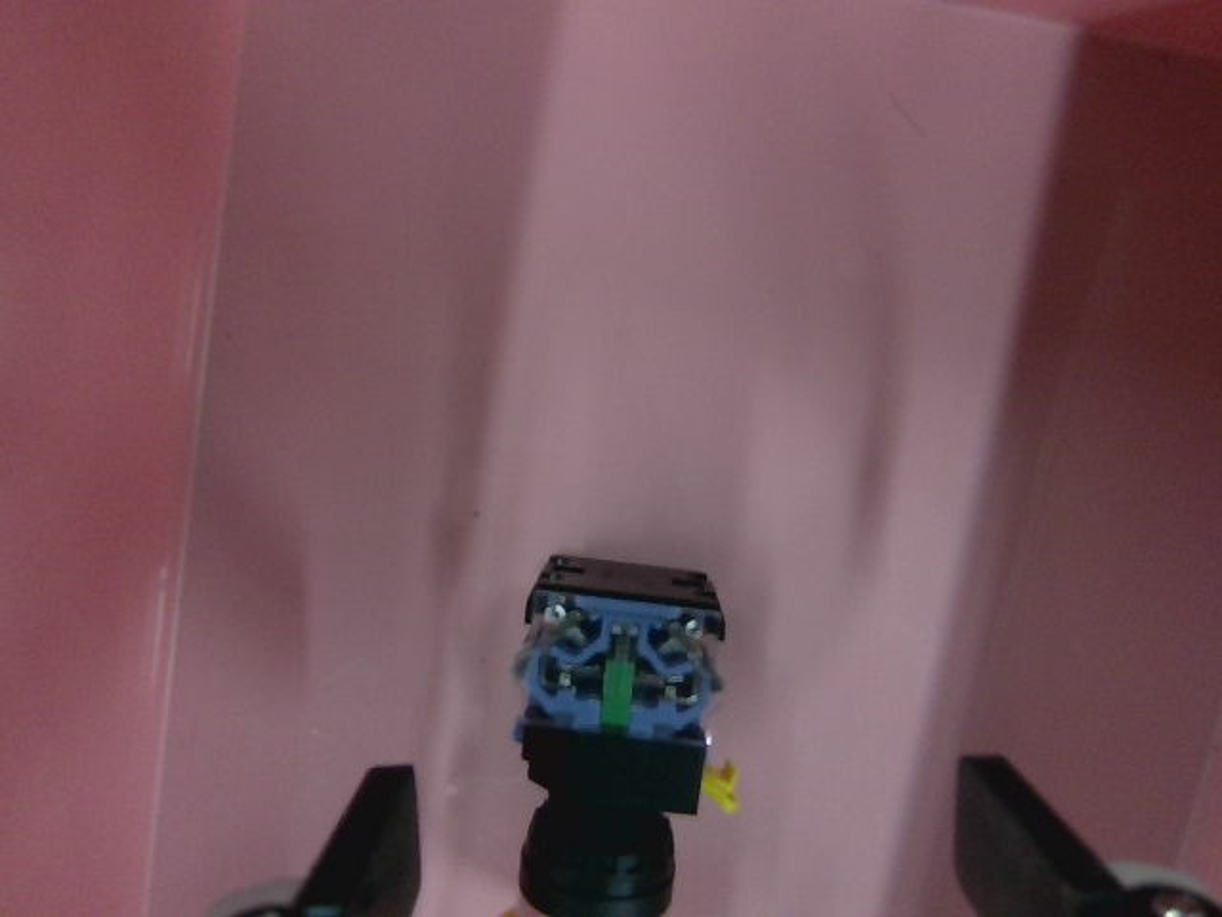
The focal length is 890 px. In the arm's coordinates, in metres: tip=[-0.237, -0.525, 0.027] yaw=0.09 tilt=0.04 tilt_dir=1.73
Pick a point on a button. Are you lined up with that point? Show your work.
Button: at (617, 698)
Where the gripper would land: (680, 780)
Offset right in the picture ≈ -0.010 m
Offset up in the picture ≈ 0.018 m
Picture right, in the arm's axes = (cos(yaw), sin(yaw)) = (cos(0.09), sin(0.09)) = (0.996, 0.090)
Picture up, in the arm's axes = (-sin(yaw), cos(yaw)) = (-0.090, 0.996)
Move = offset right · picture right + offset up · picture up = -0.010 · (0.996, 0.090) + 0.018 · (-0.090, 0.996) = (-0.012, 0.017) m
Target = tip + move = (-0.237, -0.525) + (-0.012, 0.017) = (-0.249, -0.508) m
Distance to move = √((-0.012)² + 0.017²) = 0.021 m
Lined up (within 0.02 m)? 0.021 ≥ 0.02, so no
